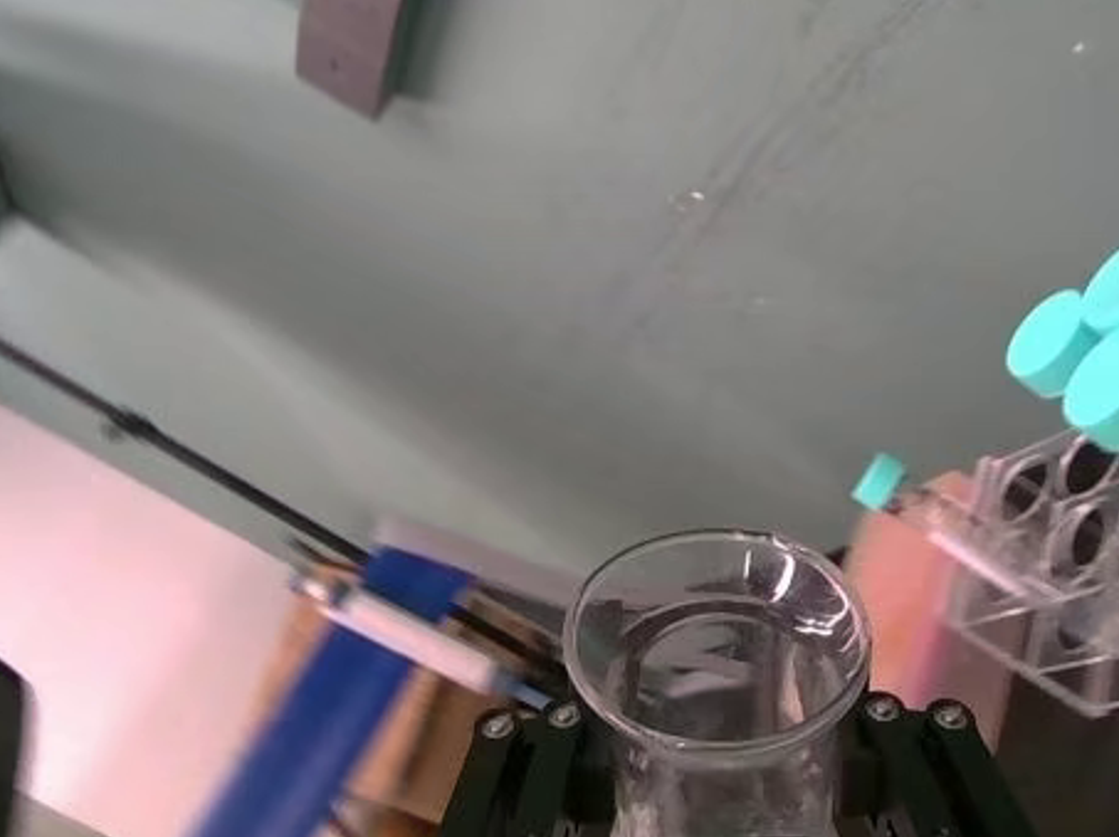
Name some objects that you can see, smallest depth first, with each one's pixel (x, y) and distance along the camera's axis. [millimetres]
1. blue plastic object: [1051, 341]; 307 mm
2. blue plastic object: [878, 485]; 367 mm

